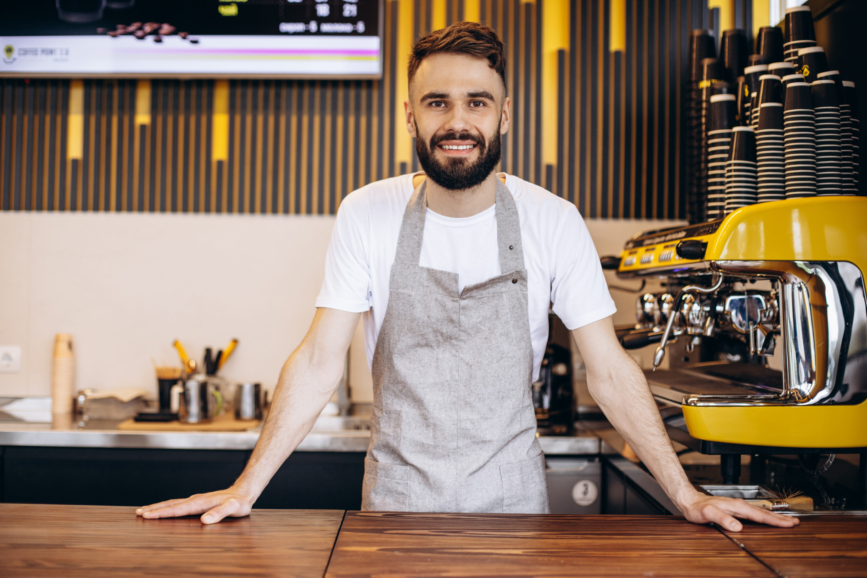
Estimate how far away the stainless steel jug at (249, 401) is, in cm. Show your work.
Endpoints: (248, 382), (248, 419)
Actual size ≈ 12.2 cm
Size in the image = 419 − 382 = 37 px
Focal length ≈ 660 px
Depth = focal length × actual size / size in the image = 660 × 12.2 / 37 = 217.6 cm
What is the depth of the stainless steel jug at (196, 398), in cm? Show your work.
Endpoints: (170, 400), (222, 400)
Actual size ≈ 16.8 cm
Size in the image = 222 − 170 = 52 px
Depth = focal length × actual size / size in the image = 660 × 16.8 / 52 = 213.2 cm
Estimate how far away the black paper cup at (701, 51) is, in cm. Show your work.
Endpoints: (703, 29), (701, 80)
Actual size ≈ 16.4 cm
Size in the image = √((703 − 701)² + (80 − 29)²) = 51 px
Depth = focal length × actual size / size in the image = 660 × 16.4 / 51 = 212.2 cm
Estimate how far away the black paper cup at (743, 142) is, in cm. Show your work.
Endpoints: (741, 126), (741, 160)
Actual size ≈ 8.7 cm
Size in the image = 160 − 126 = 34 px
Depth = focal length × actual size / size in the image = 660 × 8.7 / 34 = 168.9 cm
